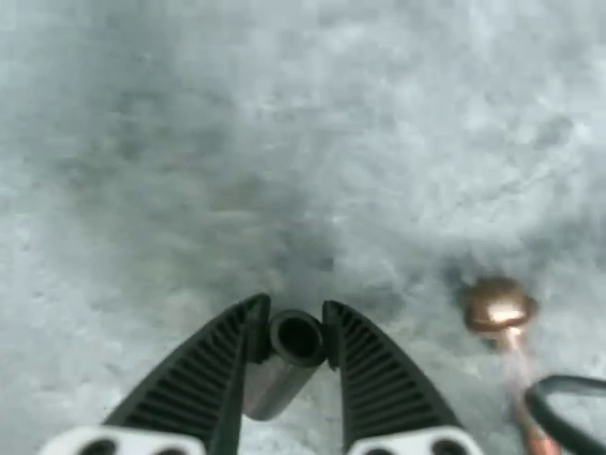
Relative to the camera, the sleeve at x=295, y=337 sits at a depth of 4.9 inches.
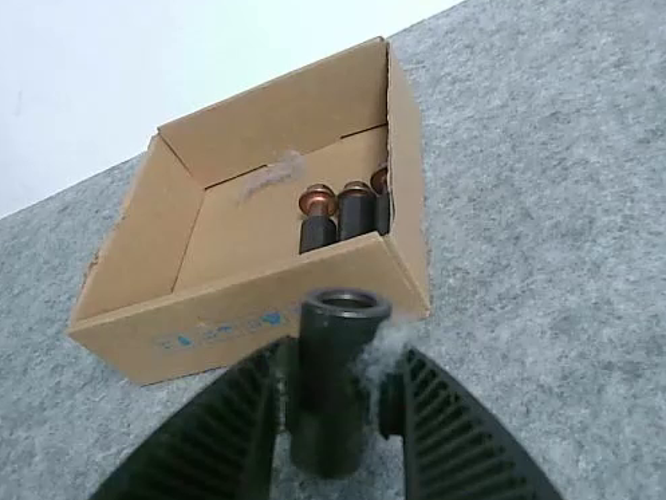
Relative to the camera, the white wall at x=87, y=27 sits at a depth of 16.4 inches.
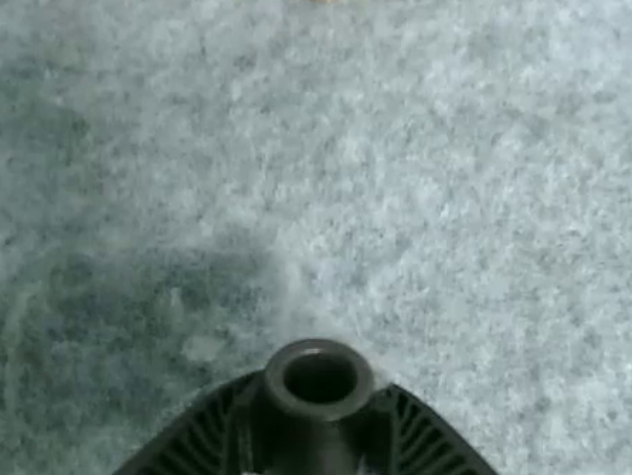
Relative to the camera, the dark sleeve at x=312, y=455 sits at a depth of 4.3 inches.
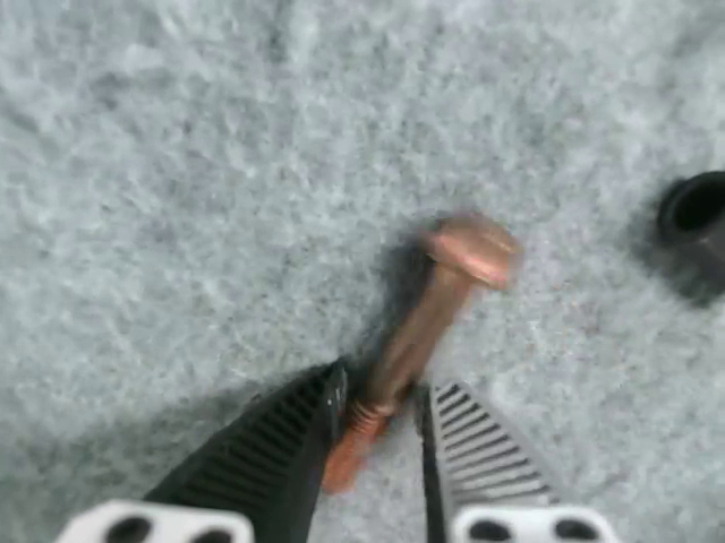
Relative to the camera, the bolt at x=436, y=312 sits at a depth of 4.3 inches.
